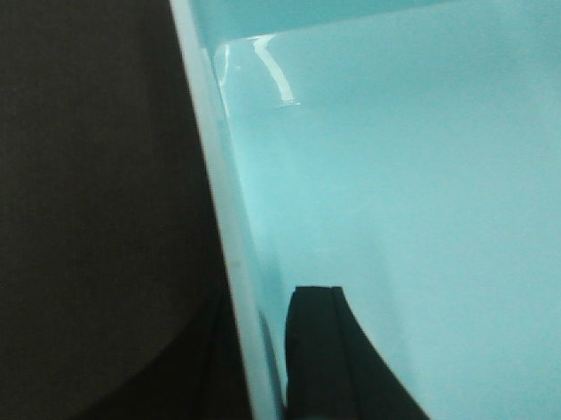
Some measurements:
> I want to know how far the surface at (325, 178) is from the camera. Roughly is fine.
20 cm.
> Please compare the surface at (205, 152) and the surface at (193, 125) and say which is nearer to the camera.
The surface at (205, 152).
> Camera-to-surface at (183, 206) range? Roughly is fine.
25 cm.
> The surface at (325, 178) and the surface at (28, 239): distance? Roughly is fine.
16 cm.
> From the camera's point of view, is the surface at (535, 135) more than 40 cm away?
No.
